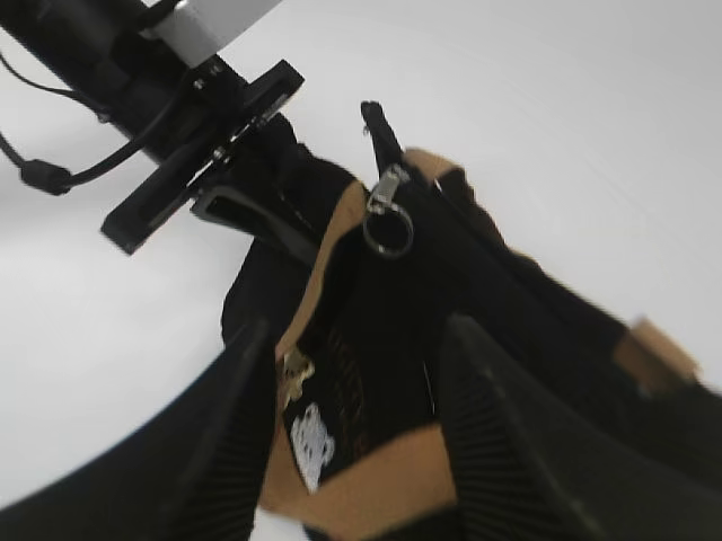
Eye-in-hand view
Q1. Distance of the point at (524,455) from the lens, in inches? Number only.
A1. 2.8

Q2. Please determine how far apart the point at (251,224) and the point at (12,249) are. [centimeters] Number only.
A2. 24.4

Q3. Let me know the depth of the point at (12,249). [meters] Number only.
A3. 0.463

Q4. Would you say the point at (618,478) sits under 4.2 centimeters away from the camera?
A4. no

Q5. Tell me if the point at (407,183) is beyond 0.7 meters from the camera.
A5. no

